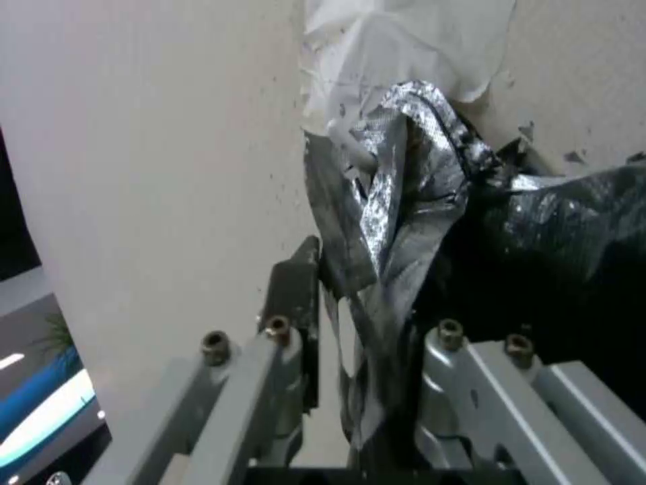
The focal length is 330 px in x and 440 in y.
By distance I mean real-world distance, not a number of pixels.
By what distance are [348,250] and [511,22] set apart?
82 millimetres

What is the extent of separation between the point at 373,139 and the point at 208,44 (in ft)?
0.579

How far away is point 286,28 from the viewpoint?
18.2 cm

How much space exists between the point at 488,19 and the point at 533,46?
0.017 m

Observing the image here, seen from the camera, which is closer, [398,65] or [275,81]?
[398,65]

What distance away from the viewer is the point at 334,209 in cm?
11.1

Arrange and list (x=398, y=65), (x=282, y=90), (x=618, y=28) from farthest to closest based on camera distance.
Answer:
(x=282, y=90) → (x=398, y=65) → (x=618, y=28)

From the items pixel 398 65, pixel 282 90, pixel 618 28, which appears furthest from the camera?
pixel 282 90

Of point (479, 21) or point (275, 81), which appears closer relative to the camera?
point (479, 21)

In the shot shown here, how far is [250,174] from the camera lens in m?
0.237

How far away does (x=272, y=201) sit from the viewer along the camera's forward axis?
0.228 metres

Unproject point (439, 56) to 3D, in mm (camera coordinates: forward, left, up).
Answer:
(125, -45, 54)

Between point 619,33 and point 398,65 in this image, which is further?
point 398,65

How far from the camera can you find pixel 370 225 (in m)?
0.103

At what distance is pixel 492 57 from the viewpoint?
117 mm

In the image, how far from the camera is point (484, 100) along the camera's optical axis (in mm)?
122

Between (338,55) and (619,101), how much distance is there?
10.5 cm

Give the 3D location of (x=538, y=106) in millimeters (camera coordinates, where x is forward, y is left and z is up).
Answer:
(112, -75, 36)

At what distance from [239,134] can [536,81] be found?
0.182 metres

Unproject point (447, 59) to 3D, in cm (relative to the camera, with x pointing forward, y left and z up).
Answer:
(12.4, -4.7, 5.3)

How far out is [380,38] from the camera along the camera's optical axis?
137 millimetres

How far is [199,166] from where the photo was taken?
280 millimetres

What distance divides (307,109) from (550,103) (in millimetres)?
115
